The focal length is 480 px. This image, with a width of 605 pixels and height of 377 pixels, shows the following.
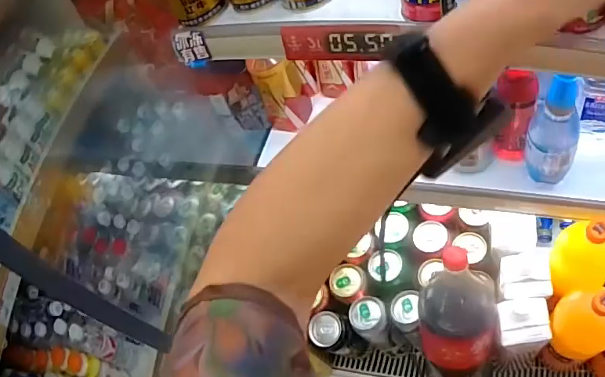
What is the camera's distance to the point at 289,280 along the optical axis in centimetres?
25.4

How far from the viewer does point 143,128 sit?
113.8 centimetres

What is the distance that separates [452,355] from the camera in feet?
1.924

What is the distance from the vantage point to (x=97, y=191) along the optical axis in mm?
1031

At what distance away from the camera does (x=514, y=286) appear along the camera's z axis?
1.907 feet

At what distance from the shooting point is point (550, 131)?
51.3 centimetres

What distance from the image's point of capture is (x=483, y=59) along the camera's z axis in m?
0.221

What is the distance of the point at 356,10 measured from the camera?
1.519ft

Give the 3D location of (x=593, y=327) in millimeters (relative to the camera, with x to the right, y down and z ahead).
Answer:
(358, 180, 508)

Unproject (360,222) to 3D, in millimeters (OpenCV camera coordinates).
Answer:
(30, 17, 250)

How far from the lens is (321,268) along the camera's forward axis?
258 millimetres
